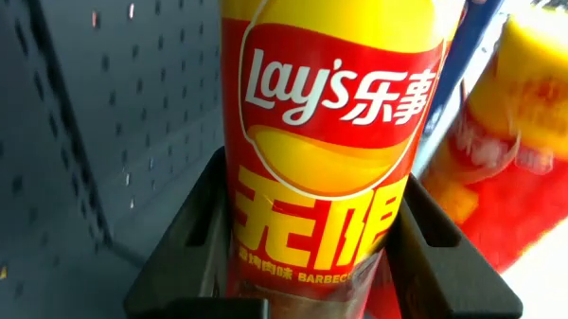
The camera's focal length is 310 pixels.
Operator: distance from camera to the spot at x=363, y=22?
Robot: Around 5.7 centimetres.
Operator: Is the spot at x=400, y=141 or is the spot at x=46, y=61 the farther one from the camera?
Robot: The spot at x=46, y=61 is further away.
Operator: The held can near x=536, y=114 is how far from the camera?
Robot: Depth: 12.3 centimetres.
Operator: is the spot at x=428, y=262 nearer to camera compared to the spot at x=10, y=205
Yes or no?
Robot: yes
